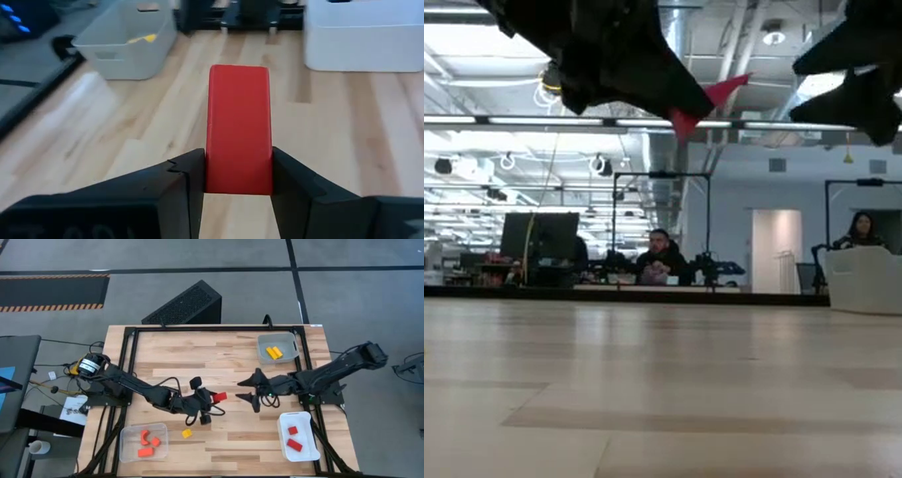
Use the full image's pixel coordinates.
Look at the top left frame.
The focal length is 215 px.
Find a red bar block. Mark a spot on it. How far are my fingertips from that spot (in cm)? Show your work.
Where the fingertips would meet: at (234, 159), depth ≈ 11.0 cm
Red bar block: at (239, 129), depth ≈ 10.3 cm
Forward = object depth - fingertip depth = 10.3 - 11.0 = -0.7 cm
Right of the fingertips ≈ 0.2 cm
Down from the fingertips ≈ -1.5 cm
Straight-line distance = sqrt(forward^2 + right^2 + down^2) = sqrt((-0.7)^2 + 0.2^2 + (-1.5)^2) = 1.7 cm
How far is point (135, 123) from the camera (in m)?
0.347
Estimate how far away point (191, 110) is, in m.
0.348
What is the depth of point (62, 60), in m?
0.533
